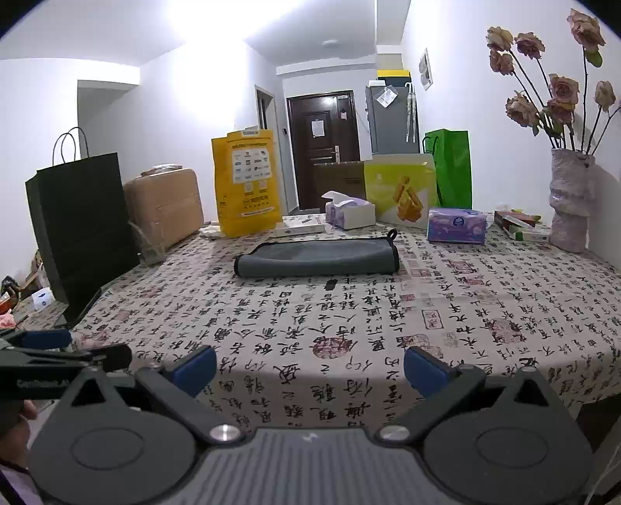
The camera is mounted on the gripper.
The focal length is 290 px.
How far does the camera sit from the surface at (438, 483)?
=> Estimated at 3.9 cm.
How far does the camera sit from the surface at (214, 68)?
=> Estimated at 247.4 cm.
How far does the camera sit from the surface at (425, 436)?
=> Estimated at 5.5 cm.
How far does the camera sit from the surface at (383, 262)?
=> Estimated at 47.0 cm.
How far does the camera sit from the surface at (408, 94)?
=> Estimated at 267.9 cm.
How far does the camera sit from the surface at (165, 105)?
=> Estimated at 268.7 cm.
